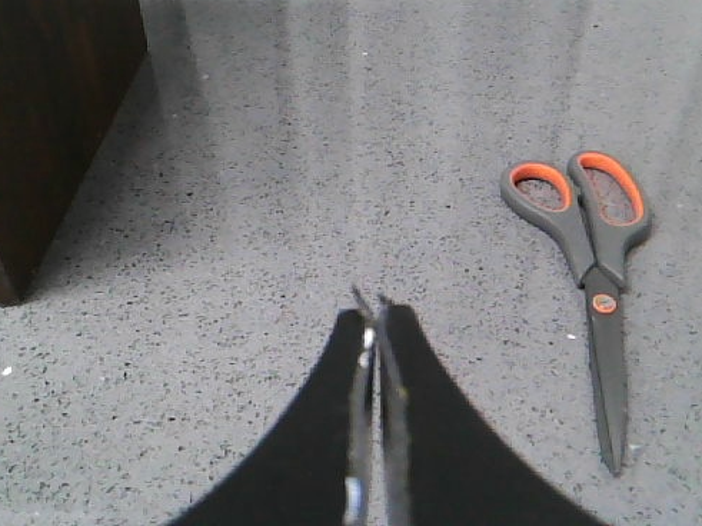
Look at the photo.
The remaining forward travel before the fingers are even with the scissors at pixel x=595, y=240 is 22.4 centimetres.
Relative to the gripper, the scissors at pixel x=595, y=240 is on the right.
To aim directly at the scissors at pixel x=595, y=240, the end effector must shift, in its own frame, down.
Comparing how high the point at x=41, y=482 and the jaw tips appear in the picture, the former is lower.
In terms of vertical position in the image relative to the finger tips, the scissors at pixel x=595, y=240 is further up.
